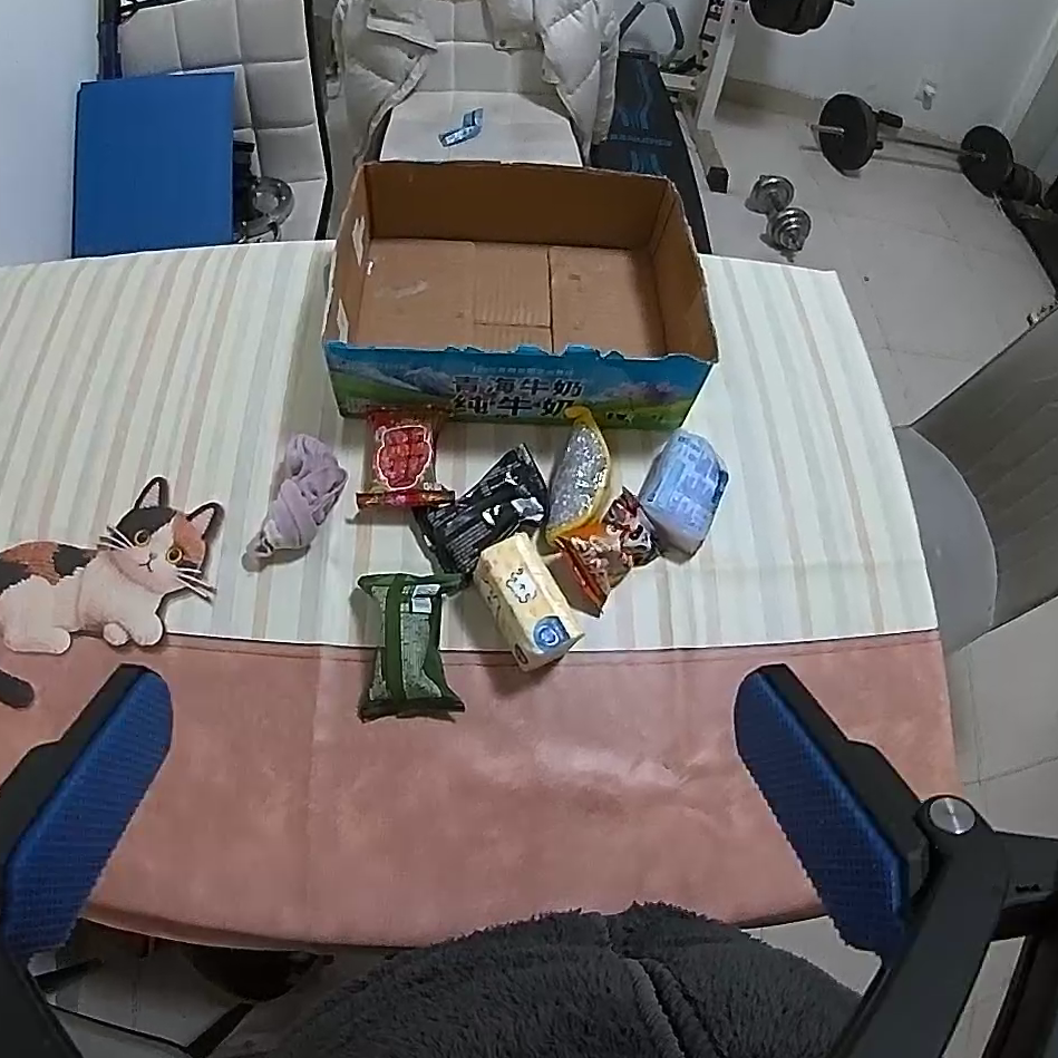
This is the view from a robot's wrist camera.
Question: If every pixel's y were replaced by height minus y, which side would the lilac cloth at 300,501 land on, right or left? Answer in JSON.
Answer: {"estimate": "left"}

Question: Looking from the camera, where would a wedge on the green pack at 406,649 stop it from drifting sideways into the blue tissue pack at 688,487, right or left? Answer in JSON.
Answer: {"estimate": "right"}

